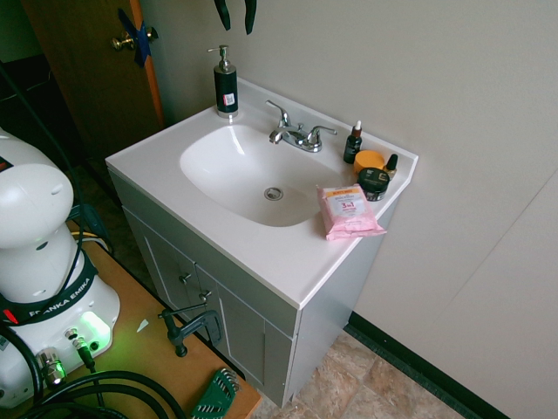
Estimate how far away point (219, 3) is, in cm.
78.9
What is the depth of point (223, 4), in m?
0.79
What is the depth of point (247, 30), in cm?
79.3
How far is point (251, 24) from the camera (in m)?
0.79
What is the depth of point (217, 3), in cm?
79.0
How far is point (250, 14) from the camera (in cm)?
76.5
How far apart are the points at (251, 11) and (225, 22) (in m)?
0.09
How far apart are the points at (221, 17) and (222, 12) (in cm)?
1.0
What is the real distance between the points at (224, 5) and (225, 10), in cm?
0.9
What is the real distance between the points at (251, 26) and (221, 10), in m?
0.08
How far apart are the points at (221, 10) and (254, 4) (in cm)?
8.9
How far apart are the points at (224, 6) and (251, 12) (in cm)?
8.0
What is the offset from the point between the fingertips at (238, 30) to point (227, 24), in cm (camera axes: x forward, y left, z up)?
0.7, 2.8, 1.6
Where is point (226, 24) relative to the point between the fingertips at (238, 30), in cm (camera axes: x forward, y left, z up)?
0.5, 3.0, 1.5
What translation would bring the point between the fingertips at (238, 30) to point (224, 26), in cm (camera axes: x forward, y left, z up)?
0.2, 3.4, 0.9
